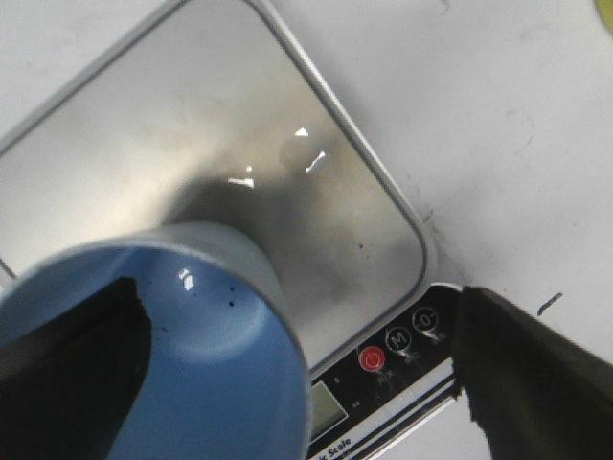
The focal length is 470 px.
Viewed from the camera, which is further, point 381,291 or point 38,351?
point 381,291

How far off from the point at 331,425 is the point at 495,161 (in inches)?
5.56

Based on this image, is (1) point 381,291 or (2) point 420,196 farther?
(2) point 420,196

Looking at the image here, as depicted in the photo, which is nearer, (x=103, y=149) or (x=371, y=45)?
(x=103, y=149)

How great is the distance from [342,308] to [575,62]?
15.3cm

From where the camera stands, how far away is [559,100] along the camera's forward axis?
0.216 metres

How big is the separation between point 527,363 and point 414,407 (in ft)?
0.478

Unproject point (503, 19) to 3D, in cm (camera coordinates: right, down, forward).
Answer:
(8.7, -8.4, 21.0)

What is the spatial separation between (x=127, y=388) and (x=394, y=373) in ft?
0.458

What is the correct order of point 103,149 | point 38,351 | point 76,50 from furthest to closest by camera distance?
1. point 76,50
2. point 103,149
3. point 38,351

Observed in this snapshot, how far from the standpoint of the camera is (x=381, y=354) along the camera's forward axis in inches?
8.18

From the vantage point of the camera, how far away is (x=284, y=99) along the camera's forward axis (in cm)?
17.7

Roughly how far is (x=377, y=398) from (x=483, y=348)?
0.129 meters

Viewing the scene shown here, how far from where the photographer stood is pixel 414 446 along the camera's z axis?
0.227 m

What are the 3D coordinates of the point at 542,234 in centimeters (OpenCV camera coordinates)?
(11.1, 1.2, 22.4)

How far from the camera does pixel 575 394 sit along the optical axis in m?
0.070

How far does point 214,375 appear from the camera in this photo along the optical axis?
0.173 m

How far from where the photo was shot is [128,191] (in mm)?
178

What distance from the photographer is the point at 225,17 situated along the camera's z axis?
0.562 ft

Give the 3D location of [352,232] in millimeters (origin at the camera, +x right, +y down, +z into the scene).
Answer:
(18, 9, 185)

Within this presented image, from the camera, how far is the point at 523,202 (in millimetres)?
221

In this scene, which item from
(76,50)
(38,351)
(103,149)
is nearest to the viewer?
(38,351)

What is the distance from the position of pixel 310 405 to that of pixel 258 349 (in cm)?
6.9
